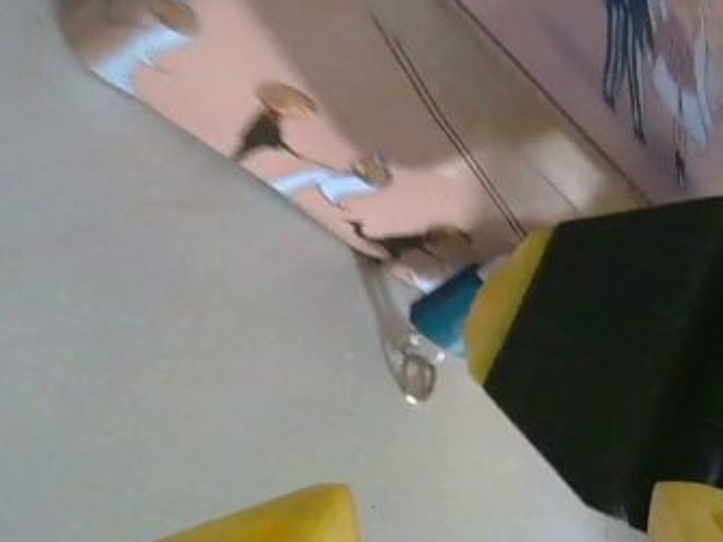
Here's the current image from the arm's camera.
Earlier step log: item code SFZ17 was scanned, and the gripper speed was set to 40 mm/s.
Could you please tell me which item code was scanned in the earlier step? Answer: The item code scanned was SFZ17.
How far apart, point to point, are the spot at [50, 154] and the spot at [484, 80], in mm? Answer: Approx. 91 mm
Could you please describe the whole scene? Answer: A black and yellow gripper reaches in from the right, with a small teal object at its tip. Beside it is a pink, shiny item decorated with small figures, and another pink illustrated surface is in the upper right corner. Everything rests on a plain pale grey surface, where a small clear, shiny loop-like item also lies, and a yellow piece shows at the bottom edge.
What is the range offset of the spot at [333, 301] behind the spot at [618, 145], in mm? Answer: Approx. 38 mm
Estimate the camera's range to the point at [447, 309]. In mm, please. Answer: Approx. 234 mm
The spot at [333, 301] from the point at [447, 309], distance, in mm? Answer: Approx. 31 mm
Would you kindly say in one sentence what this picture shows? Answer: It shows a black and yellow gripper with a small teal object at its tip, next to a pink item decorated with figures on a pale grey surface.
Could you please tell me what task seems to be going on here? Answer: The gripper seems to be handling a small teal object beside a pink decorated item.
